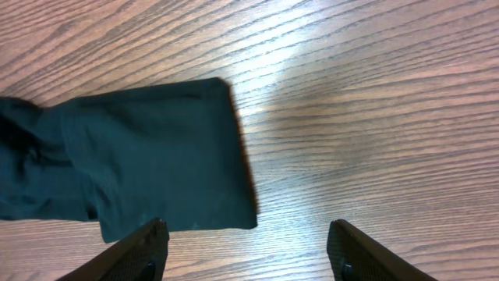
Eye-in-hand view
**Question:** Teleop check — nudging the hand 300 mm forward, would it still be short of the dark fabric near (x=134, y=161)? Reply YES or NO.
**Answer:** NO.

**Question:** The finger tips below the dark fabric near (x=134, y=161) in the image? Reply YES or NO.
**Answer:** YES.

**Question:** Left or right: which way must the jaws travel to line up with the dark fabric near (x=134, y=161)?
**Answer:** In this image, the dark fabric near (x=134, y=161) sits on the gripper's left.

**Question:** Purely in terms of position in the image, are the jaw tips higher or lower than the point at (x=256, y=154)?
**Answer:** In the image, the jaw tips appear lower than the point at (x=256, y=154).

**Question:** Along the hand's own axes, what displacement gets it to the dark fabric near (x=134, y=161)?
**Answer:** In the gripper's own frame, the offset from the fingertips to the dark fabric near (x=134, y=161) is 118 mm left, 58 mm down and 157 mm forward.

